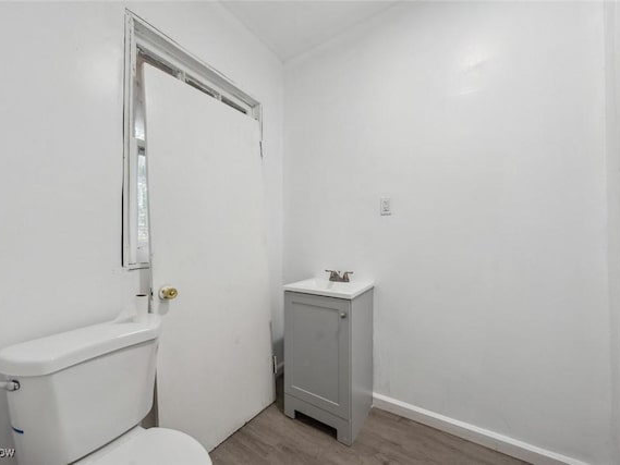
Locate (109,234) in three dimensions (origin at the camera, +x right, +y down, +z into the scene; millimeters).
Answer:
(-844, 9, 1119)

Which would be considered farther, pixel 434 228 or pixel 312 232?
pixel 312 232

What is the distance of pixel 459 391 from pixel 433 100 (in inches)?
64.4

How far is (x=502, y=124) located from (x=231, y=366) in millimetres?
1936

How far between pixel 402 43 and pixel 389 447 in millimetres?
2297

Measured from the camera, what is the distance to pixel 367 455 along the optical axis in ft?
4.47

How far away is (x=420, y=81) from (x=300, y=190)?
103 cm

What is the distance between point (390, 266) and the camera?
1.71 m

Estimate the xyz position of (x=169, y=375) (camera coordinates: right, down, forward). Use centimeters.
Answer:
(-65, 66, 123)

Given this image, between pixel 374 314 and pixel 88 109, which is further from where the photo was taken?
pixel 374 314

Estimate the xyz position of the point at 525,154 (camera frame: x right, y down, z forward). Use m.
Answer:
(1.05, -0.38, 1.35)

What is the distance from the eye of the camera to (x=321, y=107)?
1991 mm

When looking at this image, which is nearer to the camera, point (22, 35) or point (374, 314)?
point (22, 35)

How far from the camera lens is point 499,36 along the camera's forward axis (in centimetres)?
141

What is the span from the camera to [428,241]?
159 centimetres

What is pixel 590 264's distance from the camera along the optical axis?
124 centimetres

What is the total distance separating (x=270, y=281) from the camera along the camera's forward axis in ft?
6.68

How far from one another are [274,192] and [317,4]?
1216 millimetres

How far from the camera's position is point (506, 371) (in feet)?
4.57

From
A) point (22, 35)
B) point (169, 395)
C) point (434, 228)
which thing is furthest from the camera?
point (434, 228)

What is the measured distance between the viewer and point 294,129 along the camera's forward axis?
213 cm

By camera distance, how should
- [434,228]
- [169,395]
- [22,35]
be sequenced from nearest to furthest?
[22,35]
[169,395]
[434,228]

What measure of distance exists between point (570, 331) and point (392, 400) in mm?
991
